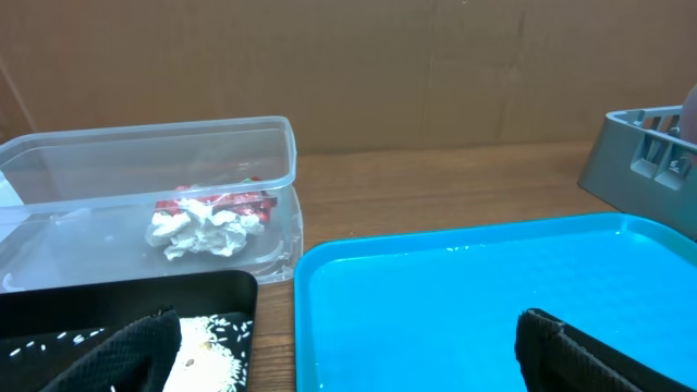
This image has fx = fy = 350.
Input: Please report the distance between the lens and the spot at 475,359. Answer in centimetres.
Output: 26.7
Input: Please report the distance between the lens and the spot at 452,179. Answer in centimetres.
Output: 53.2
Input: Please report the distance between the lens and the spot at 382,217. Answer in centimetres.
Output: 44.6
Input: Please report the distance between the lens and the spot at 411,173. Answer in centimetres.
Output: 54.9
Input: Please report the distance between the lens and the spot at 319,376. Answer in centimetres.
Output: 25.8
